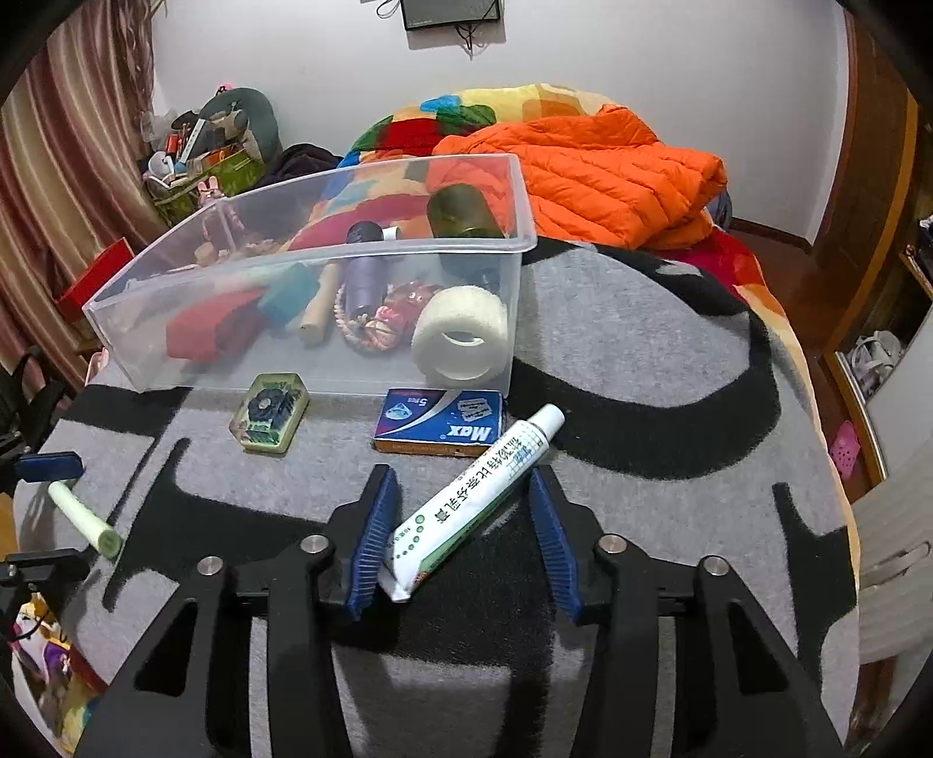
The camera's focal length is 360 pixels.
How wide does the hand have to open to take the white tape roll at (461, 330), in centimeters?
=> 3.4 cm
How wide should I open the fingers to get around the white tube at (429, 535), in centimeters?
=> 1.5 cm
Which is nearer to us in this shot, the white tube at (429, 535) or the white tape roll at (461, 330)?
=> the white tube
